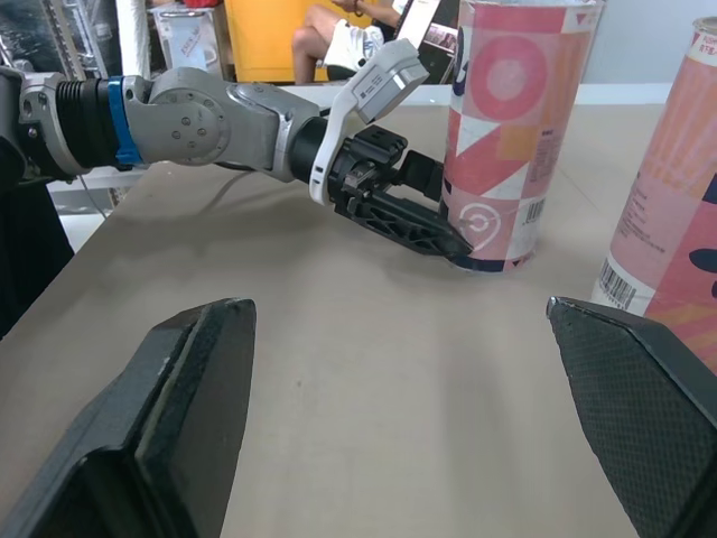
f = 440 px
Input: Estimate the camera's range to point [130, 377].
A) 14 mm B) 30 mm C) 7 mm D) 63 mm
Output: D) 63 mm
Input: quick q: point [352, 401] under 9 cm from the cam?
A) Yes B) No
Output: B) No
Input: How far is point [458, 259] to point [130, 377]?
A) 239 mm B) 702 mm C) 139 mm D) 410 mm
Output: A) 239 mm
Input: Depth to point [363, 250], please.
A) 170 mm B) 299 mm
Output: B) 299 mm
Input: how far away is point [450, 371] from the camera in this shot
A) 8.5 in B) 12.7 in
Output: A) 8.5 in
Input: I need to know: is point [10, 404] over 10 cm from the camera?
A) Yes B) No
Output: A) Yes
